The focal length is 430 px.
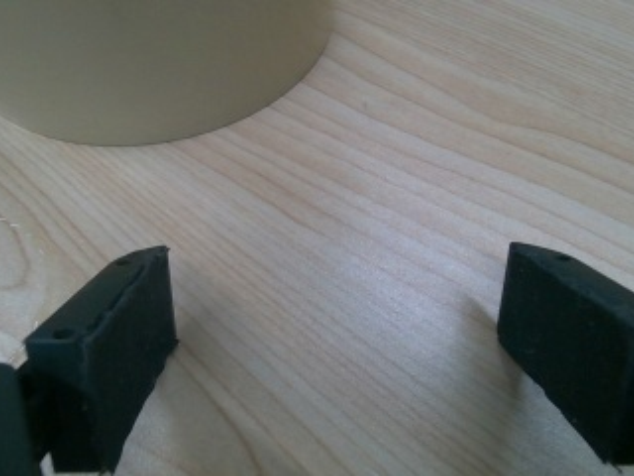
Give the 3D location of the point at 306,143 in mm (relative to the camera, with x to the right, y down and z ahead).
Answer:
(-3, -29, 131)

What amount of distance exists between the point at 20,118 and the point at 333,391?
118mm

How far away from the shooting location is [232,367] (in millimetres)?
98

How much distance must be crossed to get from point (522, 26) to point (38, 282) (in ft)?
0.585

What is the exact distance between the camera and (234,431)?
9.1cm

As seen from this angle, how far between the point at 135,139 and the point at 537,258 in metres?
0.109

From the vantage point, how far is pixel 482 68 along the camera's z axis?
0.148m

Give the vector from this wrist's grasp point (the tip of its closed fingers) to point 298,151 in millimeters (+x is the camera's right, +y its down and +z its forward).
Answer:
(-10, -32, 16)

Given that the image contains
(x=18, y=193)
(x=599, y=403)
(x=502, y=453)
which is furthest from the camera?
(x=18, y=193)

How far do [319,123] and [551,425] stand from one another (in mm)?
99

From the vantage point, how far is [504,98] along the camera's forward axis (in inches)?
5.58

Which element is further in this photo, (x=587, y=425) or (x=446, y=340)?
(x=446, y=340)

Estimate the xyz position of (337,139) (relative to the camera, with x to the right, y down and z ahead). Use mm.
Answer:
(6, -30, 131)

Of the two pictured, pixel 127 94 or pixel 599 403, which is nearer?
pixel 599 403

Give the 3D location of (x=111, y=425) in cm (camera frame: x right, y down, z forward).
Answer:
(-3.0, 2.7, 6.0)

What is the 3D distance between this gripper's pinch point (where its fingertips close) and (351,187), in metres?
0.024

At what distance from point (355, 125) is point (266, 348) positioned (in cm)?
7.3

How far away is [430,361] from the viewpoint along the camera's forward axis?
3.95 inches

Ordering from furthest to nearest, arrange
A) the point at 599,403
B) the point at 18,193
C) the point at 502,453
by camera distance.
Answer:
the point at 18,193, the point at 502,453, the point at 599,403

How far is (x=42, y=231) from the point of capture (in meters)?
0.113

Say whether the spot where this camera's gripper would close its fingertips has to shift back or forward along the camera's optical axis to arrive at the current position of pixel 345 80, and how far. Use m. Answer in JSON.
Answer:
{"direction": "forward", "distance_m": 0.031}

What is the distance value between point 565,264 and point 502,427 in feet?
0.130

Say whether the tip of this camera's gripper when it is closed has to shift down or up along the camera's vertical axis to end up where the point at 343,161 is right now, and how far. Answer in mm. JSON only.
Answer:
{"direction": "up", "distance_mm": 29}

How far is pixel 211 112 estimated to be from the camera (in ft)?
0.408

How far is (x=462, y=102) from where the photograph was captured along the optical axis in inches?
5.53

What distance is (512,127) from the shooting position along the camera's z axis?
5.34 inches

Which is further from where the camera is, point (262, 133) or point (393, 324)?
point (262, 133)
